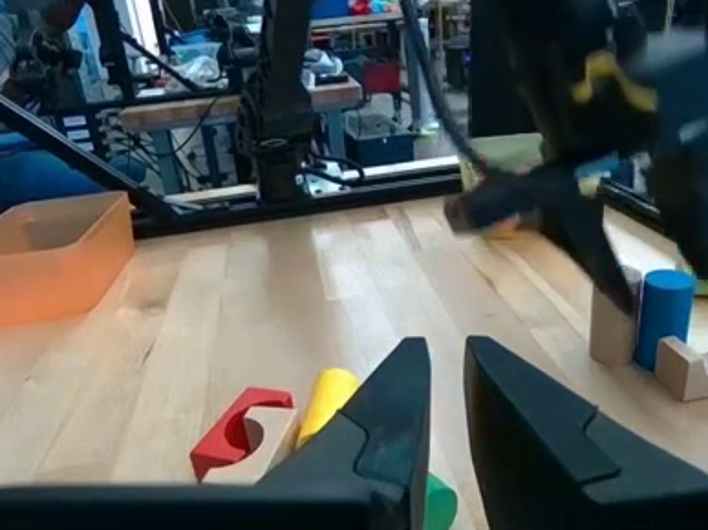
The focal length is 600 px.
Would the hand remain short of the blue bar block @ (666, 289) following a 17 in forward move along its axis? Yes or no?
no
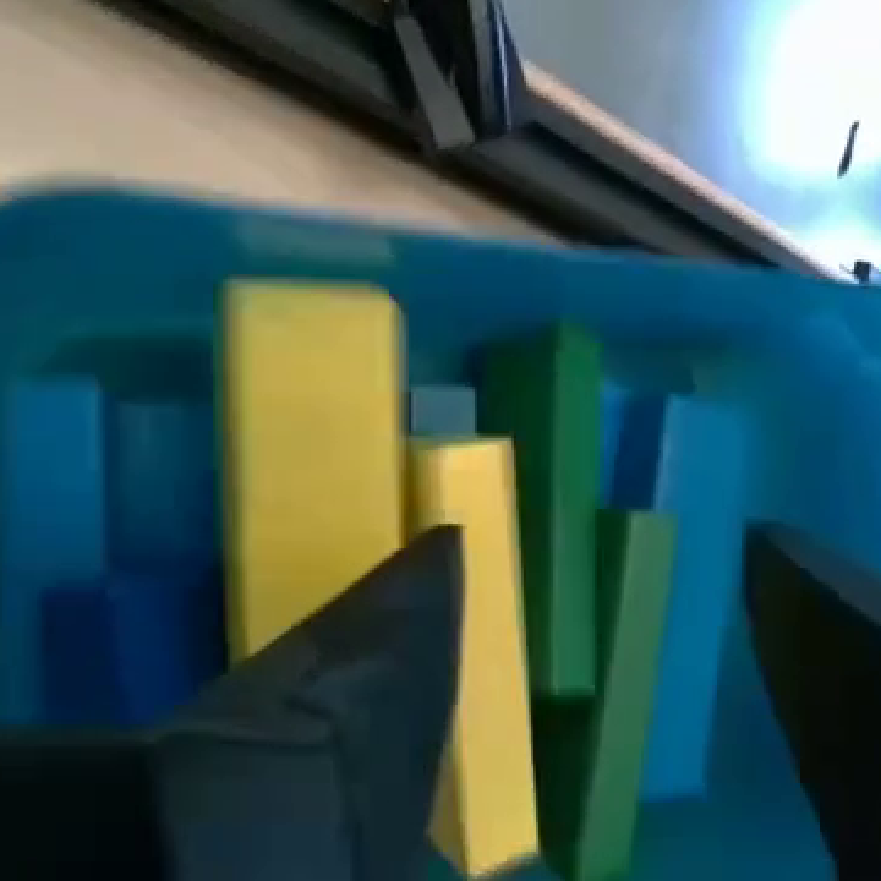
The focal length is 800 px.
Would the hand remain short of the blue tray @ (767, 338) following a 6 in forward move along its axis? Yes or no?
no
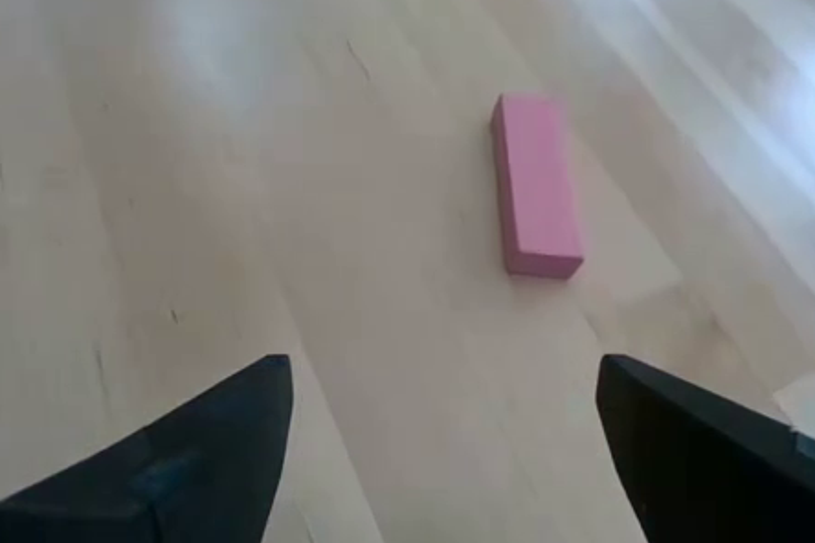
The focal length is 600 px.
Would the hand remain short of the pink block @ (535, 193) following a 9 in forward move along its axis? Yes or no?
no
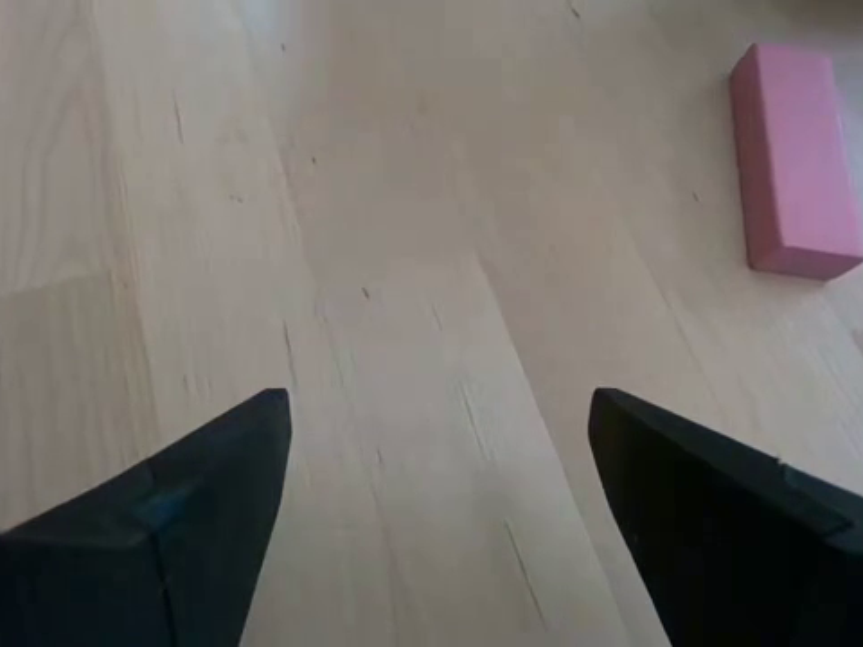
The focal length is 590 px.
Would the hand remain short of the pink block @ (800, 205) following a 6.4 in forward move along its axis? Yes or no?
no
